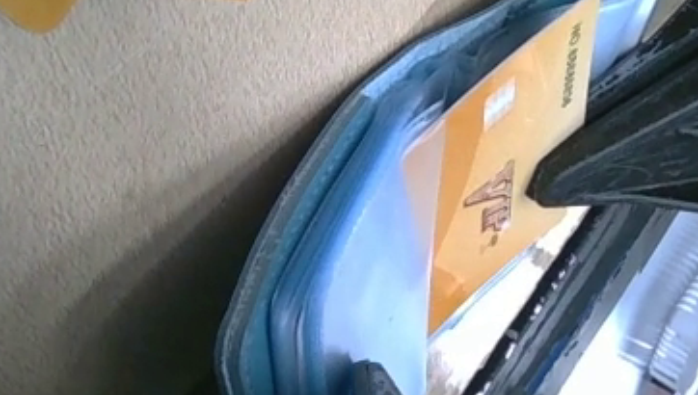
From the lens, the spot at <415, 124> is about 15 centimetres away.
From the viewpoint of this photo, the spot at <87, 91> is 10 centimetres away.
The front-to-back separation from the spot at <47, 81> back to the spot at <324, 97> is 5 centimetres.
